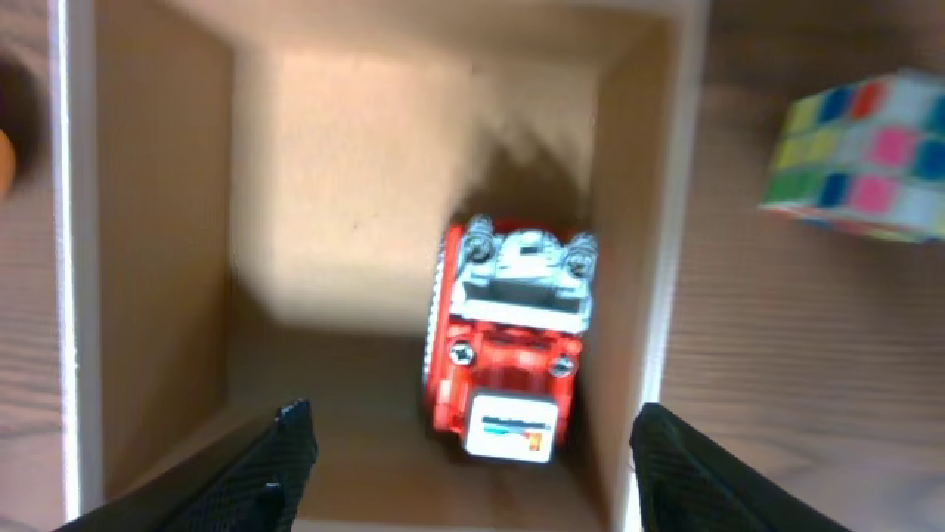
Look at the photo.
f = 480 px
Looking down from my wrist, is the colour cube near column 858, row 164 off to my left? No.
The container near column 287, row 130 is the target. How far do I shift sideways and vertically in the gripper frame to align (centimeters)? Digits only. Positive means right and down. -9.1, -3.3
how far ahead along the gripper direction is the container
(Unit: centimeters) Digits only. 17.0
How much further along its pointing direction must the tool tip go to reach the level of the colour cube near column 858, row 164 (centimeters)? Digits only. 11.9
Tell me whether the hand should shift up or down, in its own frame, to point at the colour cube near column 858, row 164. up
